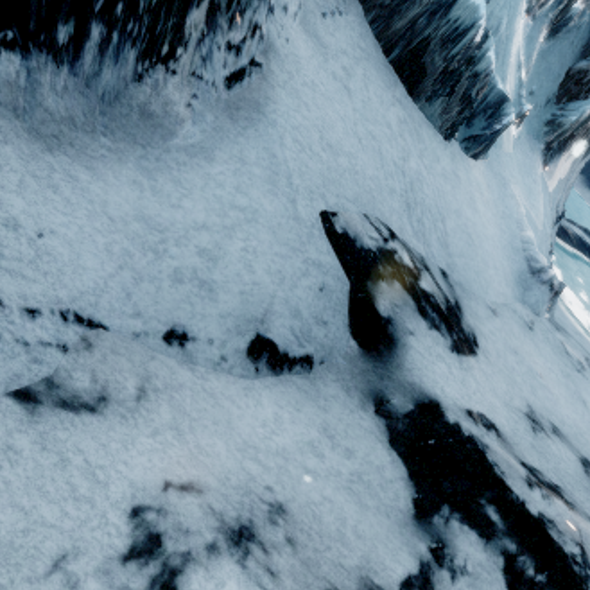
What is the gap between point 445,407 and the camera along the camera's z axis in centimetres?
536

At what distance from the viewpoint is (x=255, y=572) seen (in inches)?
121

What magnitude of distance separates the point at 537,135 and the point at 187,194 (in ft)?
39.0

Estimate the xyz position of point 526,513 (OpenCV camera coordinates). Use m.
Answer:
(2.00, 1.90, 4.73)

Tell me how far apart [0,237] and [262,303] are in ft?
6.55

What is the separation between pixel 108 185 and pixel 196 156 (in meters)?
0.92

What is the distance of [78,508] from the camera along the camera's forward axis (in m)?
2.80

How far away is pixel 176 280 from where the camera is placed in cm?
430

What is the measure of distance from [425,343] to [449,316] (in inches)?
34.1

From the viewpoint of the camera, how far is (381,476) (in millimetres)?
4384

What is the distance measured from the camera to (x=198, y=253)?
14.9 ft

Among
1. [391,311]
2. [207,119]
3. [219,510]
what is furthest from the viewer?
[391,311]

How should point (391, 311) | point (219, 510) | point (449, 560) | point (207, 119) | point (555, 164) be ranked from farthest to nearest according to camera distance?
point (555, 164)
point (391, 311)
point (207, 119)
point (449, 560)
point (219, 510)

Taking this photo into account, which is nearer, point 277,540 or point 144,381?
point 277,540

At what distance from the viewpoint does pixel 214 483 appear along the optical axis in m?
3.40

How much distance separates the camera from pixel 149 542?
9.40ft

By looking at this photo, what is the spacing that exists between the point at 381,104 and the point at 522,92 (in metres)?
6.39

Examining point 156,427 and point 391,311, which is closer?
point 156,427

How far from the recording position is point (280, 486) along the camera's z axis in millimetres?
3720

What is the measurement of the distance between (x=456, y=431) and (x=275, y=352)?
6.30ft

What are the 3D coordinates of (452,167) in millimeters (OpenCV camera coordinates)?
(2566, -2001, 9576)

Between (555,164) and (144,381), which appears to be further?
(555,164)

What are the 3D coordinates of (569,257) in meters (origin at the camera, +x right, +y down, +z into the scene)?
(9.78, -1.23, 20.57)
